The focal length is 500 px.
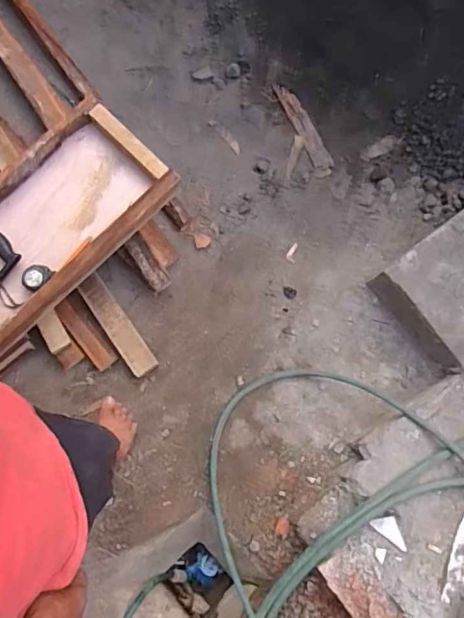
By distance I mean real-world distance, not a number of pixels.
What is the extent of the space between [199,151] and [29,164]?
50.0 centimetres

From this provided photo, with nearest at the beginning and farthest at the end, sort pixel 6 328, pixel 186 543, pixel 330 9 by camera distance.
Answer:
pixel 6 328, pixel 186 543, pixel 330 9

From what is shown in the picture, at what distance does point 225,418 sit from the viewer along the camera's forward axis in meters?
1.301

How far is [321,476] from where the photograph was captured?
126.0 cm

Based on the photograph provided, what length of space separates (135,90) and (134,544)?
1253 mm

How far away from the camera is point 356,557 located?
1.159m

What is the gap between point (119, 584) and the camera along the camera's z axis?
125.2 cm

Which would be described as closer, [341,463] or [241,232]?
[341,463]

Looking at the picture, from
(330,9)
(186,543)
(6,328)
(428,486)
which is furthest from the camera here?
(330,9)

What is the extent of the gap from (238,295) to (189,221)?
0.242m

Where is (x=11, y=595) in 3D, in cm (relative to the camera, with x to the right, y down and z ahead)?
(-19.9, 26.0, 44.3)

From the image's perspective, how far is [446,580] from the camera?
3.699 feet

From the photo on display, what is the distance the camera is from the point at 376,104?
1.447 m

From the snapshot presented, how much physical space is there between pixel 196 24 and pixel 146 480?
1.305 meters

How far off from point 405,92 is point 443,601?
1.244 meters

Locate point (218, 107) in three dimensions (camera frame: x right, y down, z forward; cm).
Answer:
(-4.2, -58.8, 146.2)

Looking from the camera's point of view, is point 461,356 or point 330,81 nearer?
point 461,356

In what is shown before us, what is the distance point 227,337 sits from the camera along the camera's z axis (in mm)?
1353

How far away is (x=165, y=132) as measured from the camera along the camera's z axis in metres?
1.453

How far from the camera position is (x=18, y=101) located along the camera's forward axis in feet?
4.503

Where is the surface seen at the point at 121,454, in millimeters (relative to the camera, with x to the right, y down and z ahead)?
(-281, 368, 1259)

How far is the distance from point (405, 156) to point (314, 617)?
1.199 meters

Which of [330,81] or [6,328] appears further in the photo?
[330,81]
